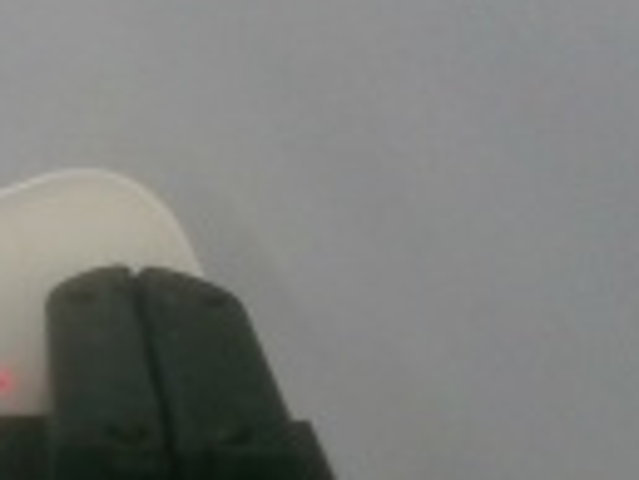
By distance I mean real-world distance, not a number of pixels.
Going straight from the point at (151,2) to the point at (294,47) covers 2 cm.
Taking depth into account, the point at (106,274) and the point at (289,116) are 5 cm apart.
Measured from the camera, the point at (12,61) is 15 cm away.
